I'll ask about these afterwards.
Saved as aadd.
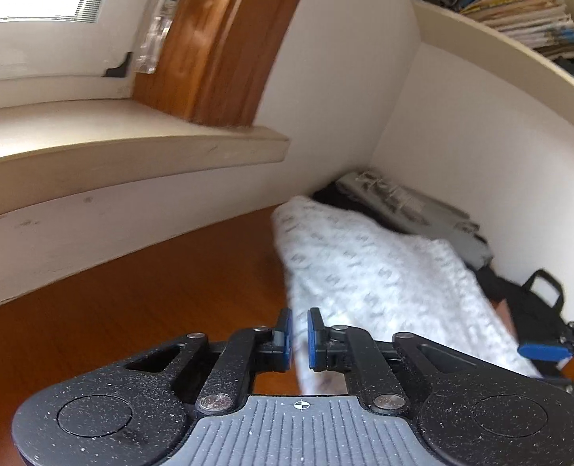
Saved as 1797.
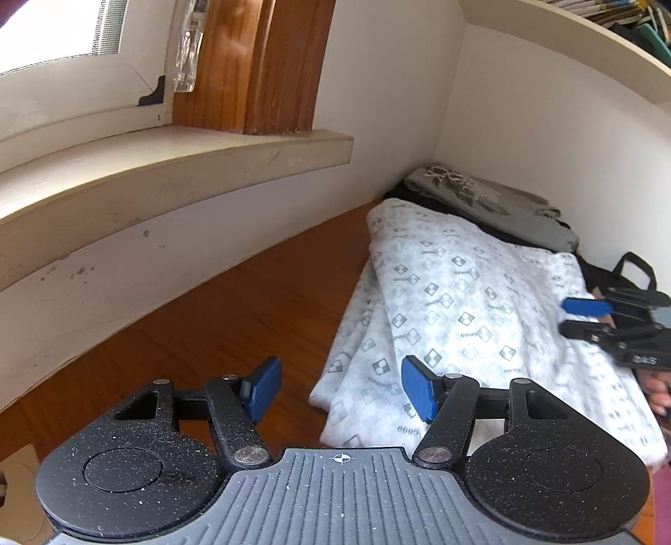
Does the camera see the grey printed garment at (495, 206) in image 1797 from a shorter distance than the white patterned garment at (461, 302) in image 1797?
no

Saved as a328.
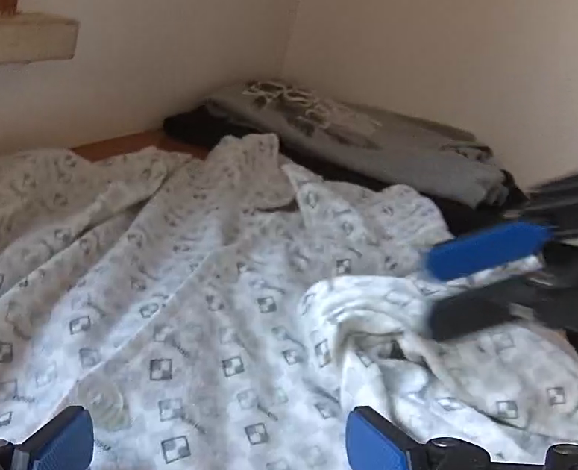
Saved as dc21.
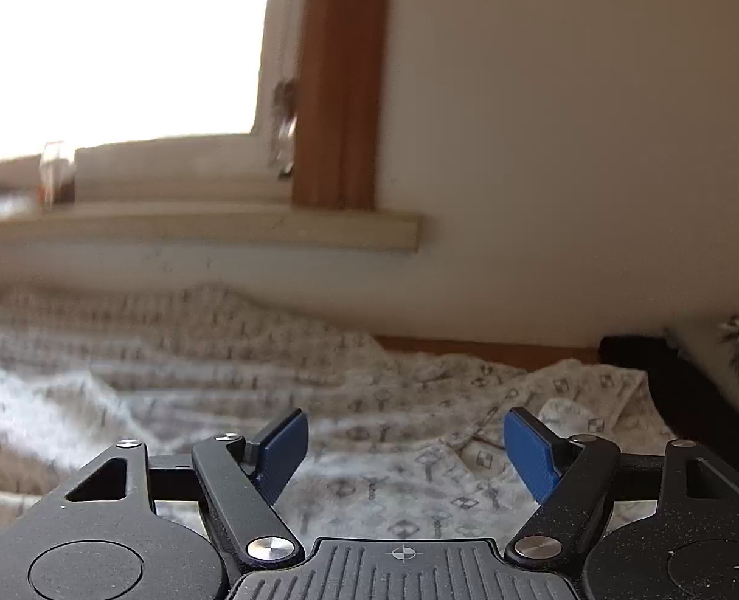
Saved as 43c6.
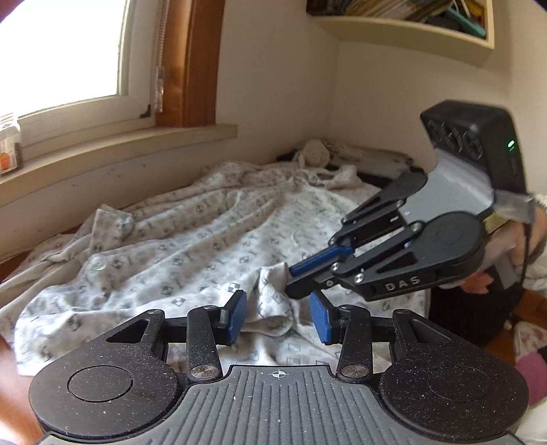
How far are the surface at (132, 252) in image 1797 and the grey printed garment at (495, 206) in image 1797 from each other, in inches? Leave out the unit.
21.8

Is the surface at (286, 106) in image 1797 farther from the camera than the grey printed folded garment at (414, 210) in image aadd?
no

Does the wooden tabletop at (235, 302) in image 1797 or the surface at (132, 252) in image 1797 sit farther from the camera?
wooden tabletop at (235, 302) in image 1797

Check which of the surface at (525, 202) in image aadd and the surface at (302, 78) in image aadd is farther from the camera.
surface at (525, 202) in image aadd

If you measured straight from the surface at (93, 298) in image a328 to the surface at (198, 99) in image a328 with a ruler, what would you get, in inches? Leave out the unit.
17.5

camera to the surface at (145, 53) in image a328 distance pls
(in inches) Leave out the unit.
19.4

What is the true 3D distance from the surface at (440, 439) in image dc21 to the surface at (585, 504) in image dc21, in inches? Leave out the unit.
7.0

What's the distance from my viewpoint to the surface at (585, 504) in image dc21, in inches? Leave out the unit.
2.5

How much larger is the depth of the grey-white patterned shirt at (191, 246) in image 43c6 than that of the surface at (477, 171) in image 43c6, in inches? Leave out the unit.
5.9

